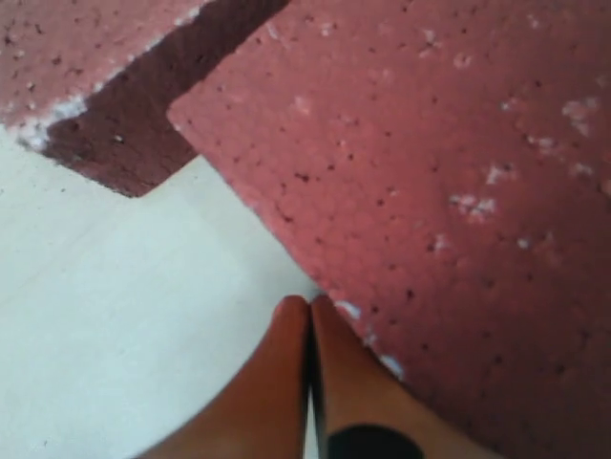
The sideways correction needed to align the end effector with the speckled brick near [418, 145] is 2.0 cm to the right.
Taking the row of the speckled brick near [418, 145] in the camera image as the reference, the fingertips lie below it.
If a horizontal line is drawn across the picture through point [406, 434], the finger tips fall above it.
